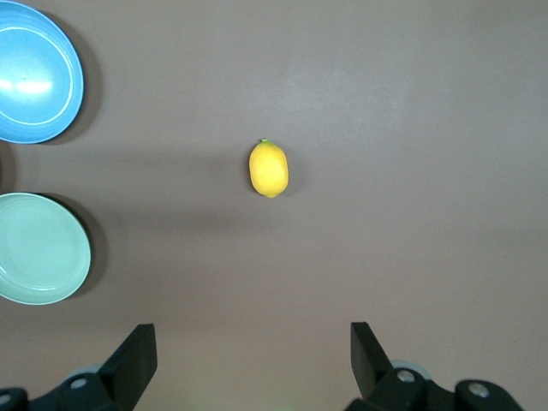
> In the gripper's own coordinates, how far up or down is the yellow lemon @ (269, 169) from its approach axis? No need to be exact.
It's 8 centimeters up.
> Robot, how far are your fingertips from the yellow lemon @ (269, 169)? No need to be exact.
That's about 35 centimeters.
